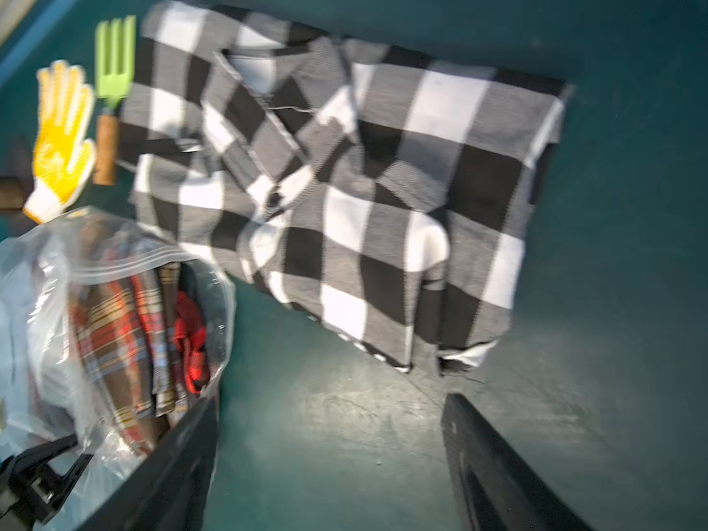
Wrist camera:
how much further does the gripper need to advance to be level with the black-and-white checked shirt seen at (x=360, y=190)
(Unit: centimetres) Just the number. 14.6
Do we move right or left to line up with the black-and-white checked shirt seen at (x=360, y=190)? right
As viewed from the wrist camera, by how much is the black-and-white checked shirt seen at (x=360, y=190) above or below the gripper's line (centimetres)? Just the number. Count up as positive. 1.9
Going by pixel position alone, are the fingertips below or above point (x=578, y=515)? above
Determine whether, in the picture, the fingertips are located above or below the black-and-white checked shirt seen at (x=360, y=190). below
